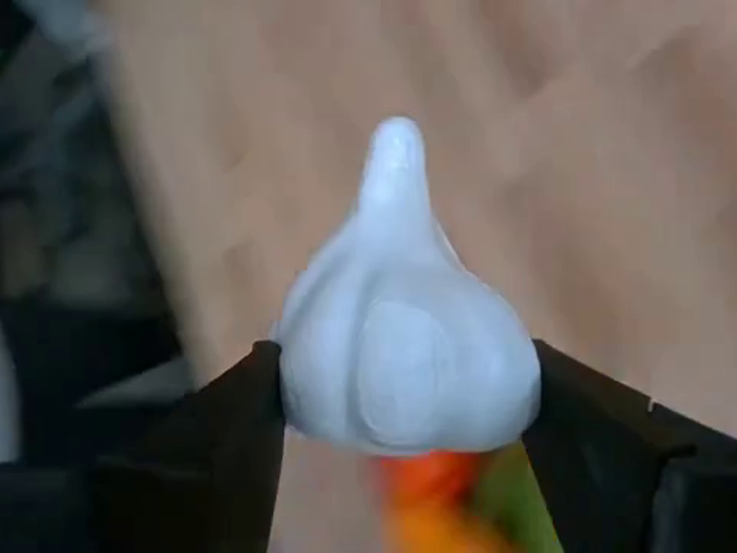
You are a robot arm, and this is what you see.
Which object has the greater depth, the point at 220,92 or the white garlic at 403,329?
The point at 220,92.
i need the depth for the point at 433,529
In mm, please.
344 mm from the camera.
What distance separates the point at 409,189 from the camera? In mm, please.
I'd estimate 109 mm.
